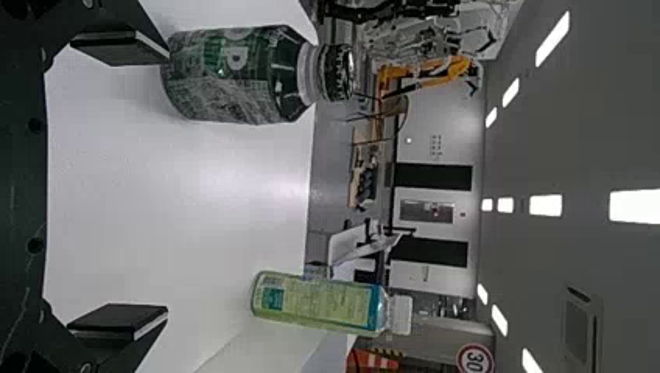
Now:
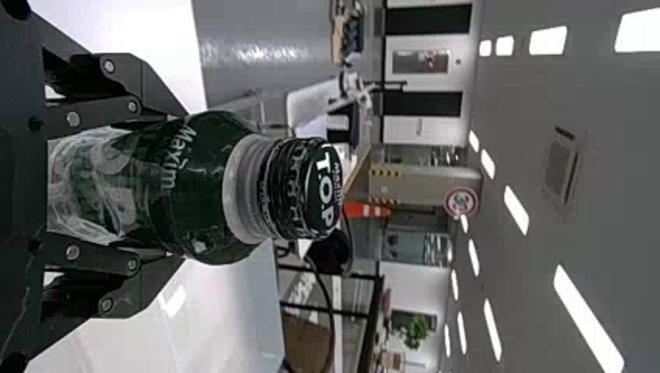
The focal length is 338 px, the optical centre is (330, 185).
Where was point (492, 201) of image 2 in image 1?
[508, 362]
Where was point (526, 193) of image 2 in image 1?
[545, 356]
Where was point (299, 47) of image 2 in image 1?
[323, 191]
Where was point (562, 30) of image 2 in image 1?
[558, 197]
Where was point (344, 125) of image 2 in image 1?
[372, 267]
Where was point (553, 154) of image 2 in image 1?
[569, 317]
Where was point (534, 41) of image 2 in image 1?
[533, 203]
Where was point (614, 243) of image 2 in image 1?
out of view
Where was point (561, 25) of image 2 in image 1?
[557, 193]
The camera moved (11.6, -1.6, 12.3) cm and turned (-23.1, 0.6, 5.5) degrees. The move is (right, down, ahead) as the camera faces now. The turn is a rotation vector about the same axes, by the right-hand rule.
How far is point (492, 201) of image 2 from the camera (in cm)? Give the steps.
In image 1: (508, 362)
Lens distortion: small
Corrected for the turn = (508, 362) rotated by (23.1, -0.6, -5.5) degrees = (494, 196)
Shift in y = 196 - 201 = -5 px, too small to triangulate
Depth by eye ~ 683.9 cm
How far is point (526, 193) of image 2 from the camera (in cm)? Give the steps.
In image 1: (545, 356)
Lens distortion: small
Corrected for the turn = (545, 356) rotated by (23.1, -0.6, -5.5) degrees = (527, 188)
Shift in y = 188 - 193 = -5 px, too small to triangulate
Depth by eye ~ 494.2 cm
